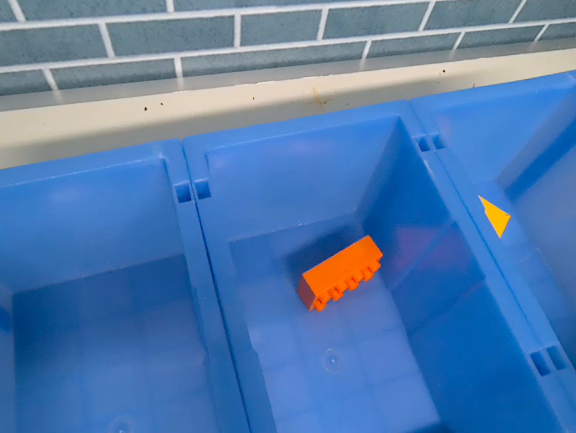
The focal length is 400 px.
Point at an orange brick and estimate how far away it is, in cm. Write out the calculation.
Position in the image: (338, 274)
Edge pixels: (301, 299), (378, 249)
Size in pixels = √((378 - 301)² + (299 - 249)²) = 92 px
Physical size ≈ 6.8 cm
Distance = focal length · physical size / size in pixels = 400 · 6.8 / 92 = 29.6 cm
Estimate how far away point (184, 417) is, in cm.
27.4
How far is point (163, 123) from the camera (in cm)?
38.1
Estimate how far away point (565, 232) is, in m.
0.322
